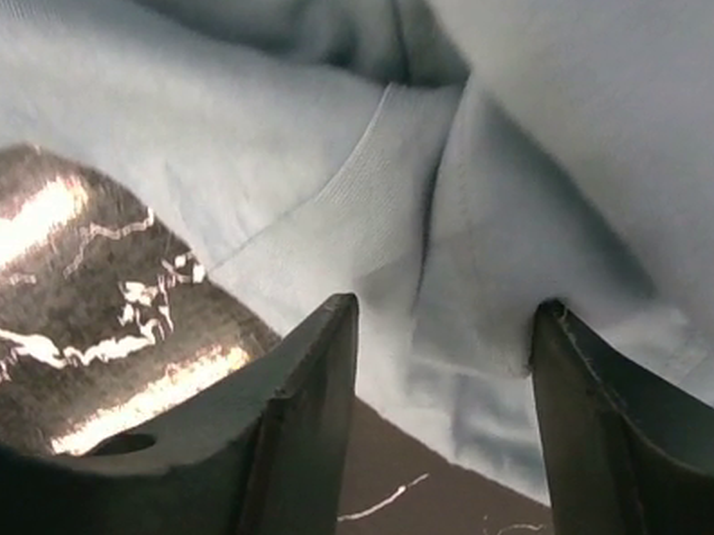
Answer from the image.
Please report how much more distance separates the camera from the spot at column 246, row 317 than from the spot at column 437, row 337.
Around 44 millimetres.

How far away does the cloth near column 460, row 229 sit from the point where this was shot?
Around 136 millimetres.

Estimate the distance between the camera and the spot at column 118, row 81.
Around 135 millimetres.

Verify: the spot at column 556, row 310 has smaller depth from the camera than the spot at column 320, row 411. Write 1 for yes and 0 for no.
0

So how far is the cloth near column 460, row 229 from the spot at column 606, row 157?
Around 33 millimetres.

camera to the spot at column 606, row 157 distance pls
Around 114 millimetres.

